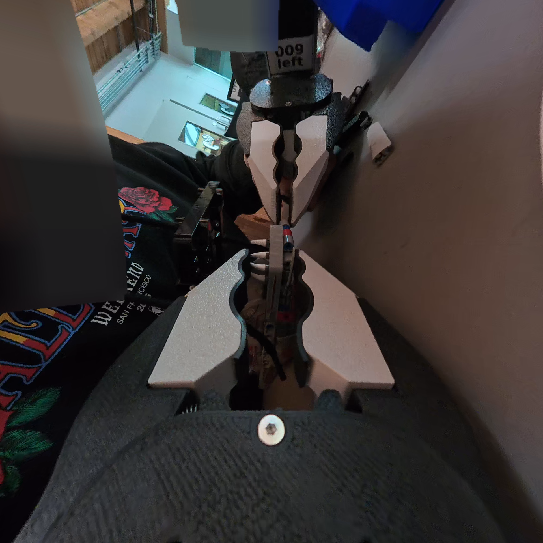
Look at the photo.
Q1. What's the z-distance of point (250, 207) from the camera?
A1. 41.2 cm

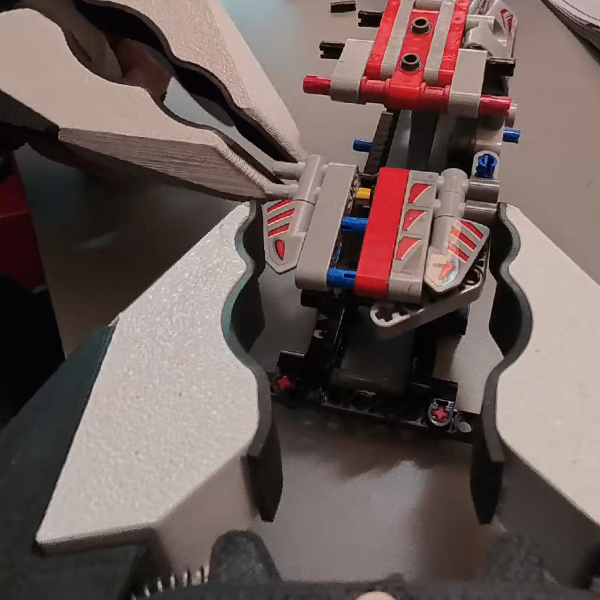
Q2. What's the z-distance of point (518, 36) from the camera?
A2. 28.4 cm

